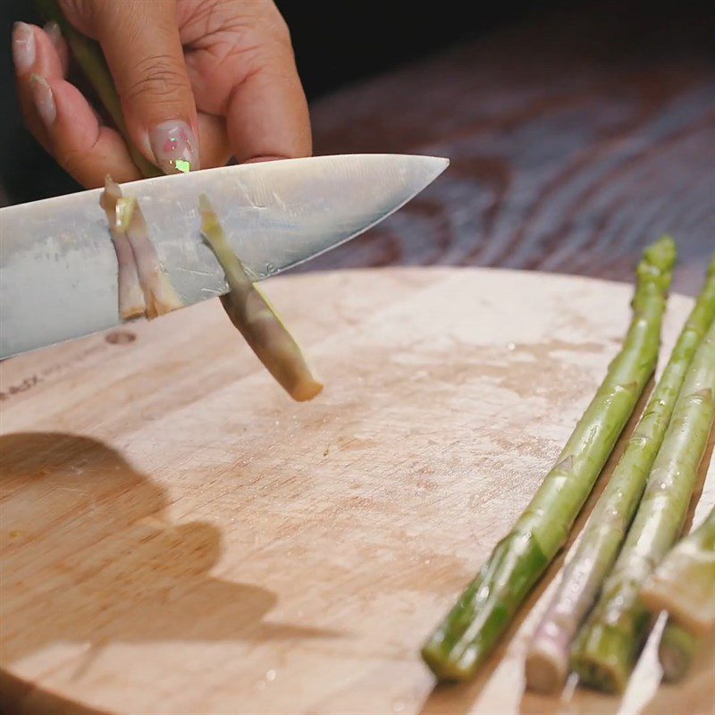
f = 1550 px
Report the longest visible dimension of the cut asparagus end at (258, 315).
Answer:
7.5cm
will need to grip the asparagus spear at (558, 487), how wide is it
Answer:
1.3cm
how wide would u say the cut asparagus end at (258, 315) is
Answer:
1.4cm
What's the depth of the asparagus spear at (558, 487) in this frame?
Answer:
48.3cm
